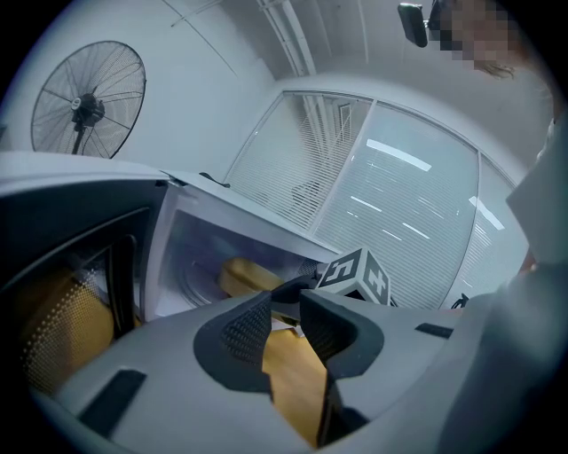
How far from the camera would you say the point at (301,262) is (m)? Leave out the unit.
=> 0.321
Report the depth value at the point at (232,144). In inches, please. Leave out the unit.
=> 49.5
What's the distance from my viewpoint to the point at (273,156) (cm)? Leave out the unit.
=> 116.7
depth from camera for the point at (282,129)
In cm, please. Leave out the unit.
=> 118.4
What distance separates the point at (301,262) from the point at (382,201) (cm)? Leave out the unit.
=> 79.4
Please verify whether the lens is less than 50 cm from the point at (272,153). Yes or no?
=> no
